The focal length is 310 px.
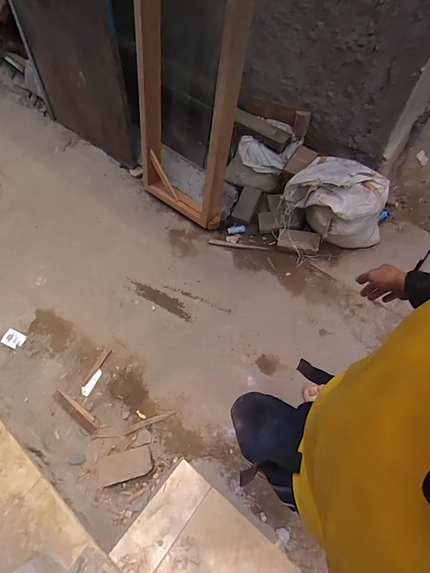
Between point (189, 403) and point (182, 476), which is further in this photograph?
point (189, 403)

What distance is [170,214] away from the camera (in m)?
1.908

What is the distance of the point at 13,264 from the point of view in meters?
1.970

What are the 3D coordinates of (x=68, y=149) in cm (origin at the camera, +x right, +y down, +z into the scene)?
(-98.3, -91.9, 211.4)

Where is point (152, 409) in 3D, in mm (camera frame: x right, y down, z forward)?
(-285, 563, 1443)

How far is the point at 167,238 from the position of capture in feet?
5.982

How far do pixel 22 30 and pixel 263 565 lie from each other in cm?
295.8

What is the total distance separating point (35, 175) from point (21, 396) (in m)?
1.403

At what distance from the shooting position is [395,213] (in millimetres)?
1768

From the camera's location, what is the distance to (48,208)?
1979mm

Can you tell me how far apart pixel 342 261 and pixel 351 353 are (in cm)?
49.4

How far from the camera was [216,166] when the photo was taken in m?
1.504

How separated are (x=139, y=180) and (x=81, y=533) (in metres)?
1.826

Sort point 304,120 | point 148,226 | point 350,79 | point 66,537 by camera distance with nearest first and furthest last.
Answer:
point 66,537, point 350,79, point 304,120, point 148,226

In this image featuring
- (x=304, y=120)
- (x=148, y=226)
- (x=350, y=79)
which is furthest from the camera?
(x=148, y=226)

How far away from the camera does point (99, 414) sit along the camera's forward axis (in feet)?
4.757

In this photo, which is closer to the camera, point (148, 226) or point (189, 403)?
point (189, 403)

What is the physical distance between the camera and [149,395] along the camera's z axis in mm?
1471

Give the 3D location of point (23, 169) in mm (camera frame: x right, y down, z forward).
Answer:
(-1270, -775, 2091)

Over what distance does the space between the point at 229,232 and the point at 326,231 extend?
20.91 inches

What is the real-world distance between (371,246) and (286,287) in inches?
20.38

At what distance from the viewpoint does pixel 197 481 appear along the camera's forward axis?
1293 millimetres

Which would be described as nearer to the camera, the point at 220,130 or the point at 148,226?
the point at 220,130
